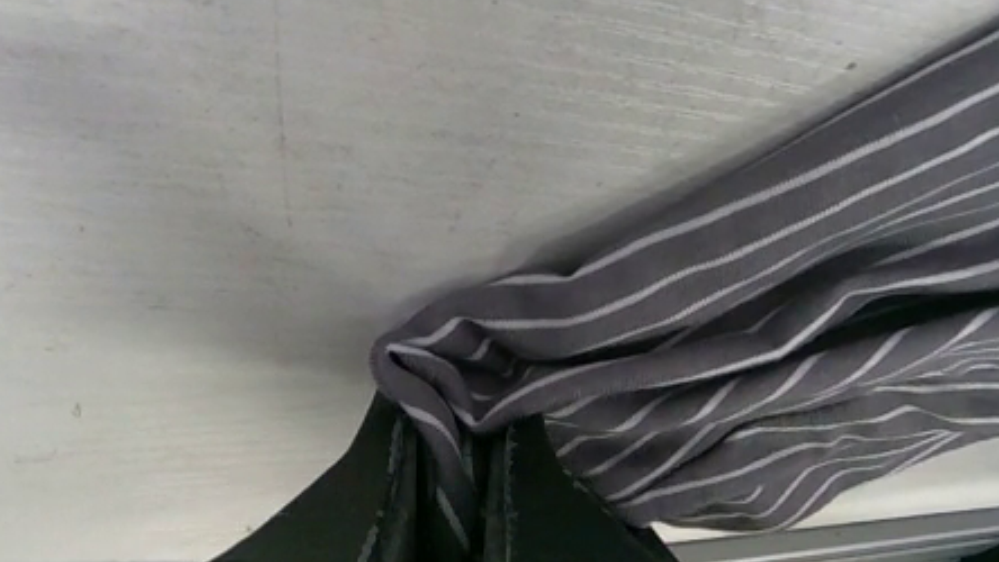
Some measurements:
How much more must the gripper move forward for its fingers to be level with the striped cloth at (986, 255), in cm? 1.0cm.
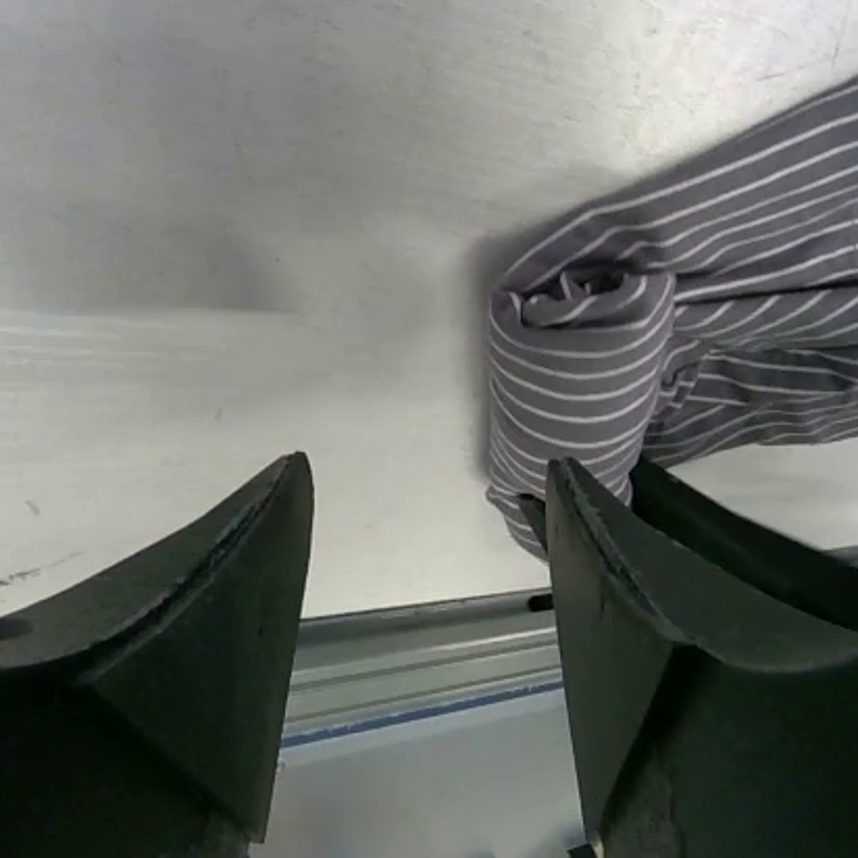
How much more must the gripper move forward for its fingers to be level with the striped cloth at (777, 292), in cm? 7.8cm.
